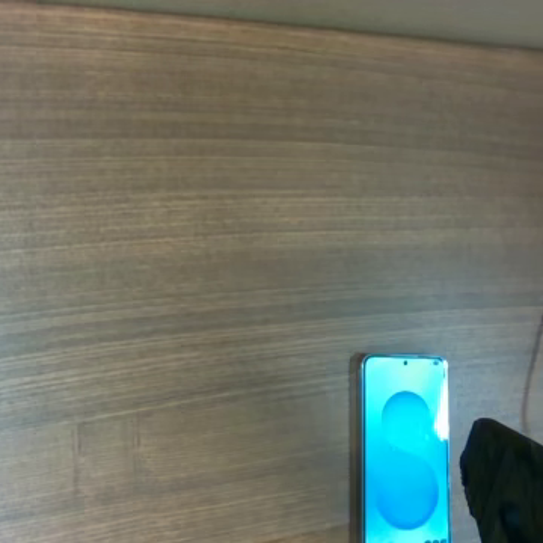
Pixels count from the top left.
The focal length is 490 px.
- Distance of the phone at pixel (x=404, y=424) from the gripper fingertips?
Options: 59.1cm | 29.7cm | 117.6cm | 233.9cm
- 29.7cm
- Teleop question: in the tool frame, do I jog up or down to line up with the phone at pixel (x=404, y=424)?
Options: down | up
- down
